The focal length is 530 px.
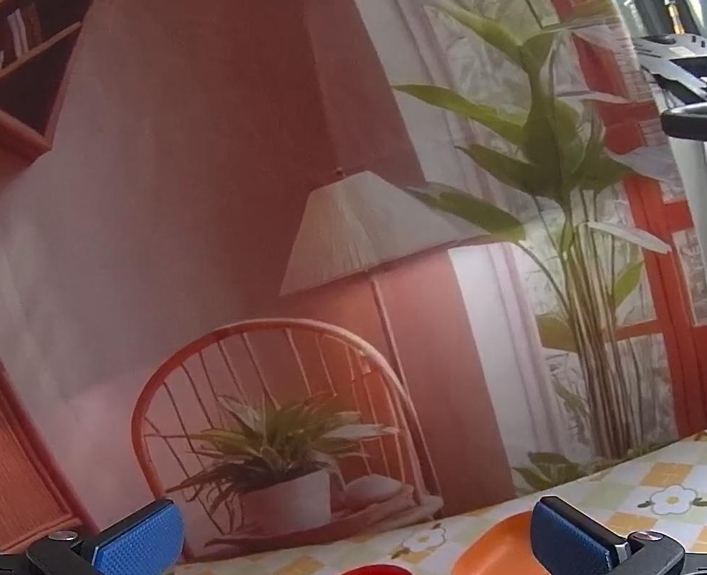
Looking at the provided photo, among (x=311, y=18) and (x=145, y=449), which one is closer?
(x=311, y=18)

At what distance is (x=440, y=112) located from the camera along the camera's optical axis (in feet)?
2.269

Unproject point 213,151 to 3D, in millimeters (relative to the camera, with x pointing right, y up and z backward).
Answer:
(-183, 183, -677)

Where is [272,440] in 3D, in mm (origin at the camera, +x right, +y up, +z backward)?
(-118, -219, -747)

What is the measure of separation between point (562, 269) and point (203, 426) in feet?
1.837

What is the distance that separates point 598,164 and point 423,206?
26.8cm

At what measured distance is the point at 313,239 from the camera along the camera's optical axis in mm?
699

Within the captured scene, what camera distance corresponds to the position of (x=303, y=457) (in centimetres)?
75.6

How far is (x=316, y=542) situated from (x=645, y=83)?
87.3cm

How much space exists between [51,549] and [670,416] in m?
0.867

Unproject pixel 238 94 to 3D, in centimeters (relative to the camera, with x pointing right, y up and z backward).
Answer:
(-15.0, 26.0, -67.1)

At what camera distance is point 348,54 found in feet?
2.215

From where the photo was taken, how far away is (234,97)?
67.1 cm

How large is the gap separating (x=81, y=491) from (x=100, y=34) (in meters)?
0.694

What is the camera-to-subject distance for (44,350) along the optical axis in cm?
68.9

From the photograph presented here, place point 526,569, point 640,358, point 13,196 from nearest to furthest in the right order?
point 526,569 → point 13,196 → point 640,358

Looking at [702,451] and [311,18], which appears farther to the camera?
[311,18]

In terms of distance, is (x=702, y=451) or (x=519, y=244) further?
(x=519, y=244)

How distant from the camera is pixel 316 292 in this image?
0.710 m

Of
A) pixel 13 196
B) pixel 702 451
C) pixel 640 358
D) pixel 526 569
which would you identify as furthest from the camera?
pixel 640 358

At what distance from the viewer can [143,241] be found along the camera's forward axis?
0.684 m

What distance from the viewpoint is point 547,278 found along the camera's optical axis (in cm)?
72.4

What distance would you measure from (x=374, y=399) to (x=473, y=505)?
0.776 ft
